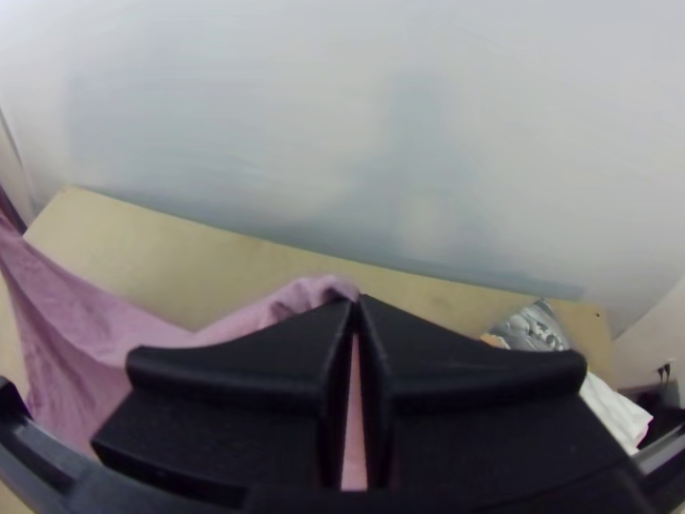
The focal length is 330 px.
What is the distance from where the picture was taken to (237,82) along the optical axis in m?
0.363

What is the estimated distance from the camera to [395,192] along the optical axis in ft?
1.446

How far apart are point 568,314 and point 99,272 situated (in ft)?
2.576

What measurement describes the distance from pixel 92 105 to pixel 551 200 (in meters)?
0.790

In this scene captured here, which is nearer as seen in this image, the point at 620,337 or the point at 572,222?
the point at 572,222

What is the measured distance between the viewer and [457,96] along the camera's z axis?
0.320m

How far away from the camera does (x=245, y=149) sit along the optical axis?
440mm

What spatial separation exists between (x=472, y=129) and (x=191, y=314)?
44.6cm

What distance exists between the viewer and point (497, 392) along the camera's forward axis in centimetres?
3.8

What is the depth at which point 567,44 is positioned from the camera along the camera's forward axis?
0.753 feet

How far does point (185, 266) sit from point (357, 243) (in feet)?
0.922

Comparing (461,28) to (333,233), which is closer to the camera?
(461,28)

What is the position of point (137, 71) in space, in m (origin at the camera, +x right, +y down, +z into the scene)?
(-0.321, -0.269, 0.367)

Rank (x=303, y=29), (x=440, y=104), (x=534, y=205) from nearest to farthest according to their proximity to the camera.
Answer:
(x=303, y=29)
(x=440, y=104)
(x=534, y=205)

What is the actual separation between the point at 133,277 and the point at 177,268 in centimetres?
8.4

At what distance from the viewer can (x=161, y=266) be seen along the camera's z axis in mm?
476

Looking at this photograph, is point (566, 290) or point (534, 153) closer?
point (534, 153)

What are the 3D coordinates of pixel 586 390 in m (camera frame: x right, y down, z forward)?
(0.294, 0.177, 0.295)

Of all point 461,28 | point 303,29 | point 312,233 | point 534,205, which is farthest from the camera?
point 312,233

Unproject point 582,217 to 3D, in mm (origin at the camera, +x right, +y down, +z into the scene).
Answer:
(362, -49, 395)

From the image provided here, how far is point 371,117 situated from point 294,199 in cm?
18.1

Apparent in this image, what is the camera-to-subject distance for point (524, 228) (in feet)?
1.432

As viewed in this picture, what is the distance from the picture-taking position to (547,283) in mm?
514
